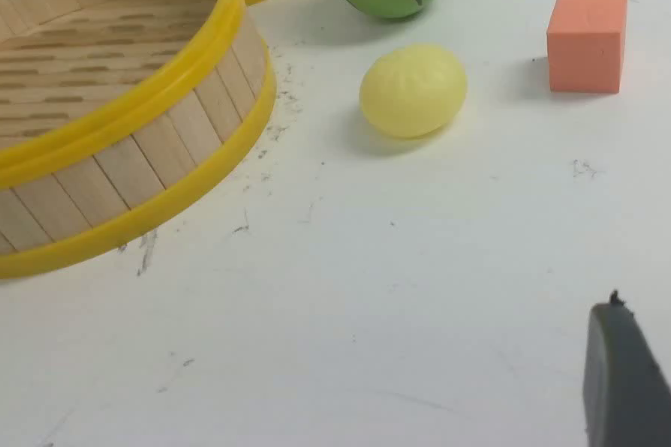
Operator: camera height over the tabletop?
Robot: ~21.1 cm
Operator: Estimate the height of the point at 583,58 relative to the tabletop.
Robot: ~2.2 cm
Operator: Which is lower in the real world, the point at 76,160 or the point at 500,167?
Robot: The point at 500,167
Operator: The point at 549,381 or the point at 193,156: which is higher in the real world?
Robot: The point at 193,156
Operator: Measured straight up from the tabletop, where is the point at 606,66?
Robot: ~1.8 cm
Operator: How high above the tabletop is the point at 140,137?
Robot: ~4.8 cm
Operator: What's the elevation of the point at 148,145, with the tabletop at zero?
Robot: ~4.3 cm
